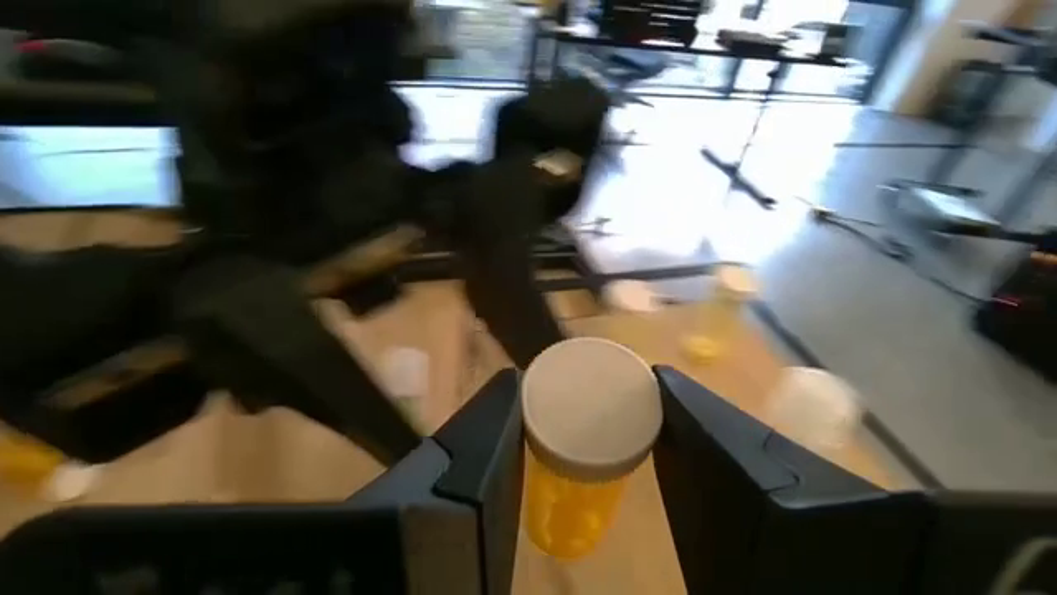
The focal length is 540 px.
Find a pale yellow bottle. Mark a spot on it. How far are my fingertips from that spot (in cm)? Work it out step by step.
Where the fingertips would meet: at (591, 388), depth ≈ 10.9 cm
Pale yellow bottle: at (588, 382), depth ≈ 9.3 cm
Forward = object depth − fingertip depth = 9.3 − 10.9 = -1.6 cm
Right of the fingertips ≈ -0.2 cm
Down from the fingertips ≈ -0.4 cm
Distance = √(forward² + right² + down²) = √((-1.6)² + (-0.2)² + (-0.4)²) = 1.7 cm
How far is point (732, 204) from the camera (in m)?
2.899
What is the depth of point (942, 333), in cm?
222.8
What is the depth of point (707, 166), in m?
3.264
